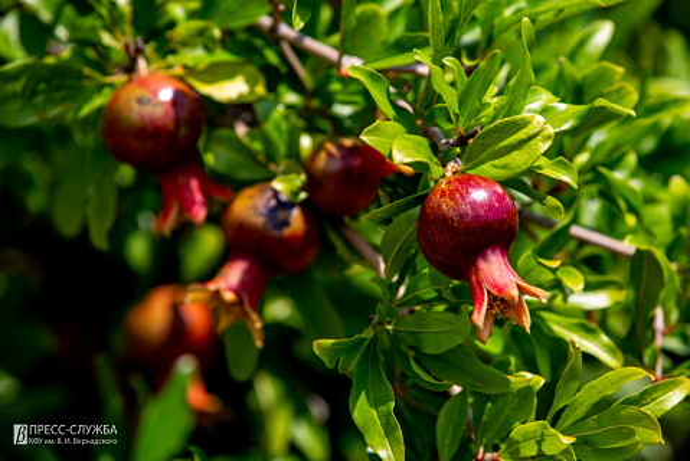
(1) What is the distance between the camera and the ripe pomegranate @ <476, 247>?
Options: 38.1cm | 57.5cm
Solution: 38.1cm
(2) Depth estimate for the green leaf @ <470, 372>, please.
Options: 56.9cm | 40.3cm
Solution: 40.3cm
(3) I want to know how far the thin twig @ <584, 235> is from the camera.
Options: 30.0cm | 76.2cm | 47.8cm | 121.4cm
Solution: 47.8cm
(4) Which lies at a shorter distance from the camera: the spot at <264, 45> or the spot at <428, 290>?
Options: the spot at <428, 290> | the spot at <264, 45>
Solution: the spot at <428, 290>
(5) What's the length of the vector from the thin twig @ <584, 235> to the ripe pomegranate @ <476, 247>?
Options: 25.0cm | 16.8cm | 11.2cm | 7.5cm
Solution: 11.2cm
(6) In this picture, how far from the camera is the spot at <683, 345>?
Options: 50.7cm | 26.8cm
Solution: 50.7cm
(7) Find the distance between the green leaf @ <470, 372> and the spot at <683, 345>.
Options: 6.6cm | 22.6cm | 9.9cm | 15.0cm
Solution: 15.0cm
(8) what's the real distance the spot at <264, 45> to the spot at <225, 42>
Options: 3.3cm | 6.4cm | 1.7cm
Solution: 1.7cm
